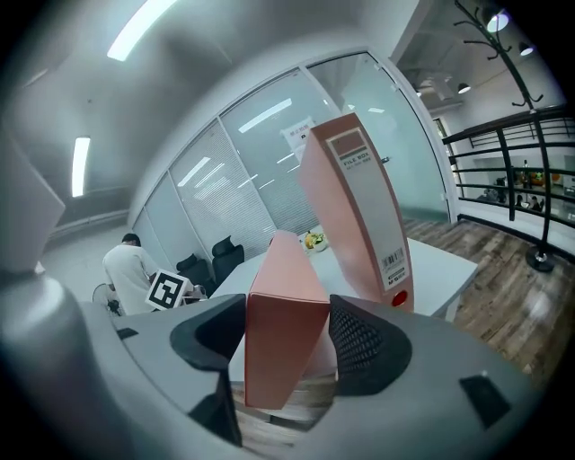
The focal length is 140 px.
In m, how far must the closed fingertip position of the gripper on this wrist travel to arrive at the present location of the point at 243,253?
1.283

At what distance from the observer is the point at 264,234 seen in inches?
59.88

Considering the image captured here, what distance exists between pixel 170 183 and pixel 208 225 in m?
0.988

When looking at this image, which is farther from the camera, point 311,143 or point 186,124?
point 186,124

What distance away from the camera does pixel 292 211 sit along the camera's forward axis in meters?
1.406

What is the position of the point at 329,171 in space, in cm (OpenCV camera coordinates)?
(4.7, -6.2, 13.4)

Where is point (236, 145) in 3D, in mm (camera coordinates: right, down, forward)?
(-543, -943, 1324)

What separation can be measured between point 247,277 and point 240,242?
2.902 ft

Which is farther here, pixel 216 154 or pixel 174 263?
pixel 174 263

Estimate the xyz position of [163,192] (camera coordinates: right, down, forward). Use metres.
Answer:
(-1.958, -0.595, 1.715)

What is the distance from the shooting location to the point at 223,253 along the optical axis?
1.420 m

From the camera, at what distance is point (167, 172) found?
161.1 cm

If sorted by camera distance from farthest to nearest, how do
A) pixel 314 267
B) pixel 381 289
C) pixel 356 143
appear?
pixel 314 267
pixel 381 289
pixel 356 143

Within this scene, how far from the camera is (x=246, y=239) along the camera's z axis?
1.587 metres

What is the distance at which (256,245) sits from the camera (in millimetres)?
1579

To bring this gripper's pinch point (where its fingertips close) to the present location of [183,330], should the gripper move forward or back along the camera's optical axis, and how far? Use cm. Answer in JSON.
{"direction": "back", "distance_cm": 6.4}

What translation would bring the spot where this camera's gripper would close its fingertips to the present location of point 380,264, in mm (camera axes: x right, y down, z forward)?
(118, -12, 31)

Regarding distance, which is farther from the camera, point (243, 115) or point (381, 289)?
point (243, 115)

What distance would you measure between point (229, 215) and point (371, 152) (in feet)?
5.344

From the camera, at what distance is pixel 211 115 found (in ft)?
4.190

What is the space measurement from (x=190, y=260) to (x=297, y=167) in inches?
74.47

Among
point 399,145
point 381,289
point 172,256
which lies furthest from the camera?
point 172,256

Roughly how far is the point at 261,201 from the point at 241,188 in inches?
11.35

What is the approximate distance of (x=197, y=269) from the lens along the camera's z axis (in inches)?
65.40

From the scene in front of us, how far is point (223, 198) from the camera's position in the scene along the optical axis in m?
1.516

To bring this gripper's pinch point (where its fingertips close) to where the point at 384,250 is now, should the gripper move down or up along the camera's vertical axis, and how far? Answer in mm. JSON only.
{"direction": "up", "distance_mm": 29}

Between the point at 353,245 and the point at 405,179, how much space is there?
7.358ft
